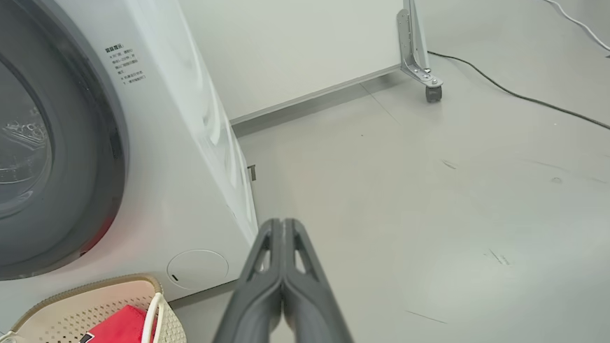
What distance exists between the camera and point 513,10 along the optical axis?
1.53 m

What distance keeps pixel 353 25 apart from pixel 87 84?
881 mm

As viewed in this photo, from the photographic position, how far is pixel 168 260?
0.57 m

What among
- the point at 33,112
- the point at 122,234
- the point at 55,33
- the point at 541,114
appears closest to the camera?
the point at 55,33

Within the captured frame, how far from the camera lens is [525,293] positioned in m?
0.52

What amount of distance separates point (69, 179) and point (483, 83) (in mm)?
1103

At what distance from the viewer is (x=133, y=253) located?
540 millimetres

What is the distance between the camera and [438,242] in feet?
2.10

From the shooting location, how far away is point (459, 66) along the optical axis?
123.7cm

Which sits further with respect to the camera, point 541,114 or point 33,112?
point 541,114

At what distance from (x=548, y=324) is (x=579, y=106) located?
0.63m

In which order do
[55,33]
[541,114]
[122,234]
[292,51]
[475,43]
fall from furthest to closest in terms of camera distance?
[475,43], [292,51], [541,114], [122,234], [55,33]

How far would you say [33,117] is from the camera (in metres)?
0.44

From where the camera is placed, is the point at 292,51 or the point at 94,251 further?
the point at 292,51

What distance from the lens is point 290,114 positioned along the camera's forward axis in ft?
4.21

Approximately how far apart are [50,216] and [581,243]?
82.3 centimetres

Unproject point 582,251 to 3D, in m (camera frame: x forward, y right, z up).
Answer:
(0.559, 0.438, -0.126)

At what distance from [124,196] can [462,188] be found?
2.139 feet

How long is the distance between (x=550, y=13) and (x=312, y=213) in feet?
4.12

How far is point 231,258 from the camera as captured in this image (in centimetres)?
60.2

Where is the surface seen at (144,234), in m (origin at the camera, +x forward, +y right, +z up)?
(0.528, -0.263, -0.101)

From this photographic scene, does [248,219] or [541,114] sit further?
[541,114]

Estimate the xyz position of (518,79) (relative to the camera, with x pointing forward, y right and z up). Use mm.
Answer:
(1068, 600, 256)
